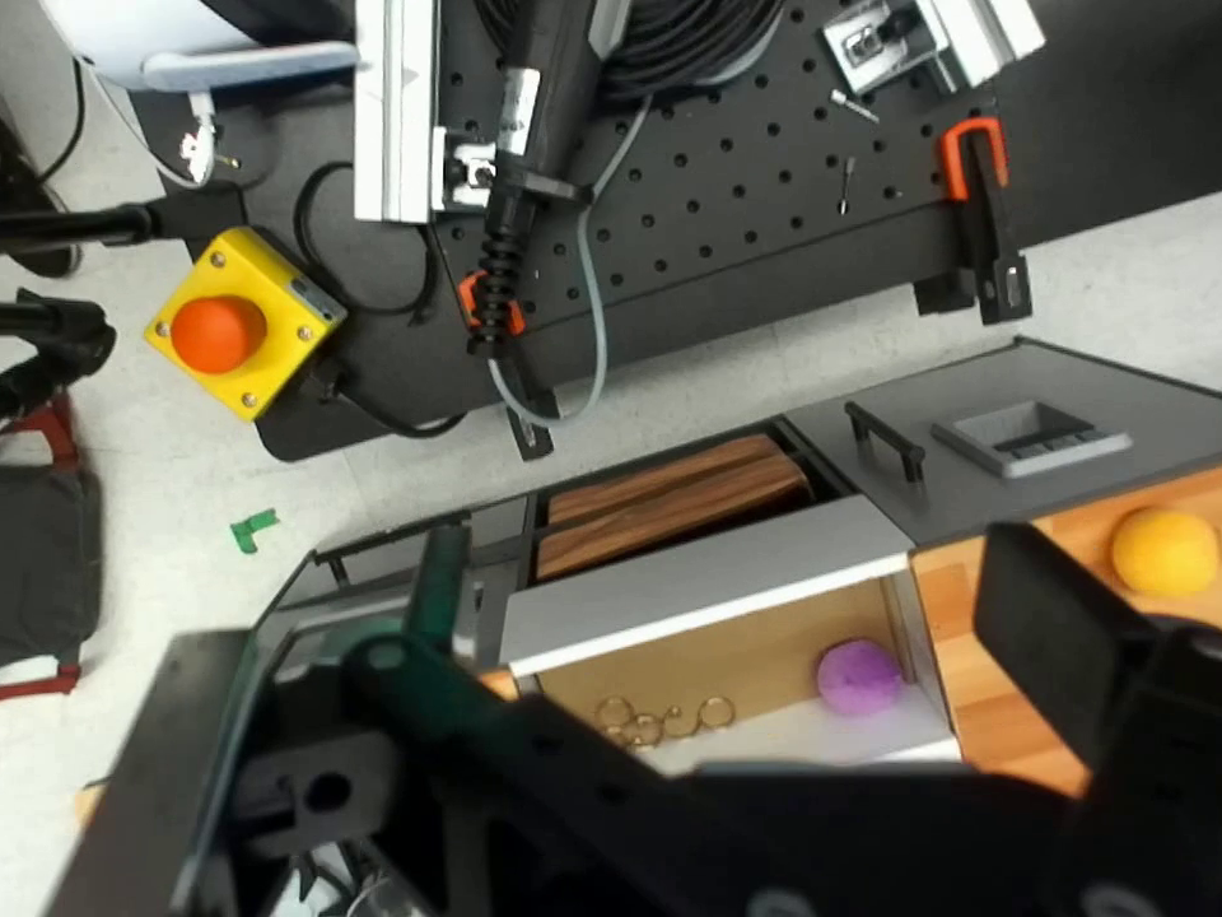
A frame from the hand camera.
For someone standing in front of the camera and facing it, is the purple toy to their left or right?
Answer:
left
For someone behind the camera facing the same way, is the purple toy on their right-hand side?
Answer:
yes
